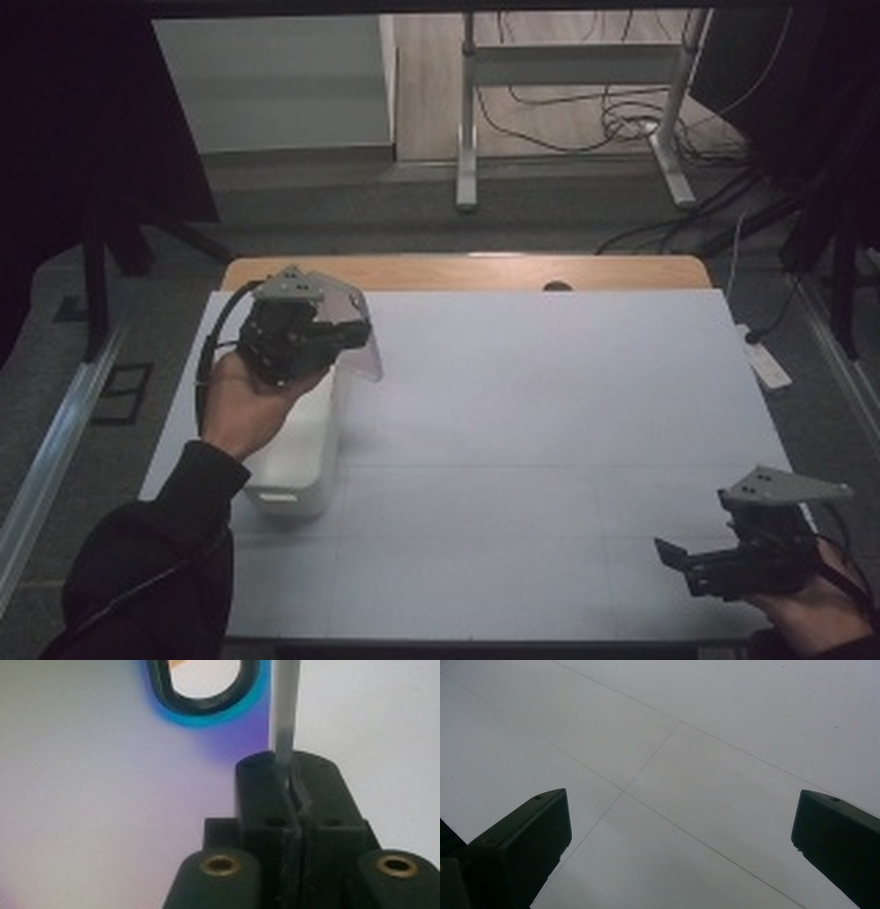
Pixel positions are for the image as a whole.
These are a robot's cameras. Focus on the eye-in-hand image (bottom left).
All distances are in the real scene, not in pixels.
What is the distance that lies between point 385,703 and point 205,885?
15.14 inches

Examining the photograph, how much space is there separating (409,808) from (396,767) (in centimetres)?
3.9

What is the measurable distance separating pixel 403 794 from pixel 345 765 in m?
0.049

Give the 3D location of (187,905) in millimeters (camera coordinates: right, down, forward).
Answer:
(-5, 18, 69)

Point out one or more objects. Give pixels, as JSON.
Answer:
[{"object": "lid", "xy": [54, 756]}]

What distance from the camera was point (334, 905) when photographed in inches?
3.46

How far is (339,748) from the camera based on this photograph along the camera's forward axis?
0.385 metres

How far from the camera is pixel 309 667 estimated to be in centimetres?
44.8

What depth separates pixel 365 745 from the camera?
1.269 feet

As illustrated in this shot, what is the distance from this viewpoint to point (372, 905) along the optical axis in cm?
7.1

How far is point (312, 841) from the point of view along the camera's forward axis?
87 millimetres

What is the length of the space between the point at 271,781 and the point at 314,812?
0.018m

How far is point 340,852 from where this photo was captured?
3.40 inches

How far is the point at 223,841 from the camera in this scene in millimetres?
97

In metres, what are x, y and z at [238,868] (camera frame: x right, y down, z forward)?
(0.003, 0.014, 0.079)
